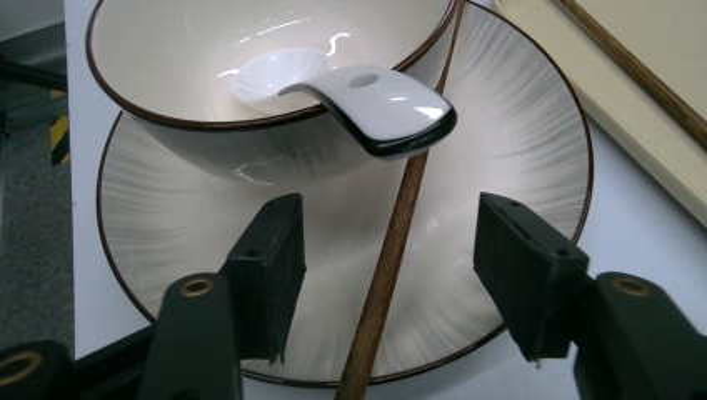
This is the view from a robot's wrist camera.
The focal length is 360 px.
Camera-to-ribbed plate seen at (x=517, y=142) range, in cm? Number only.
15
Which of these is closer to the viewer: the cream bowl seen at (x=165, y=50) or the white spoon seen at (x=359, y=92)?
white spoon
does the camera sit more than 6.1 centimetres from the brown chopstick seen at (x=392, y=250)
yes
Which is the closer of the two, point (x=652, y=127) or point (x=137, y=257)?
point (x=137, y=257)
